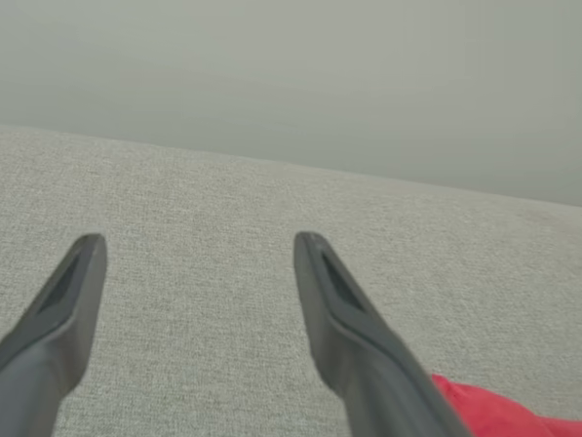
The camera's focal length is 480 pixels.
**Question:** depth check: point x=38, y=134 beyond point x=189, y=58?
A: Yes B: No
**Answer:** B

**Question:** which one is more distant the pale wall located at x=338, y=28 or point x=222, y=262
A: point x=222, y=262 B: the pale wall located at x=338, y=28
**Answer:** B

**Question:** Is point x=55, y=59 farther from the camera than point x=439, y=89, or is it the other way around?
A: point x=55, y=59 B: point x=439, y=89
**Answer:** B

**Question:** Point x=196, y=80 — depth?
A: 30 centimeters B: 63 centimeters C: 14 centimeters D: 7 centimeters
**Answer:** B

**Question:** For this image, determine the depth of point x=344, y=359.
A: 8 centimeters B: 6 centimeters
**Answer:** A

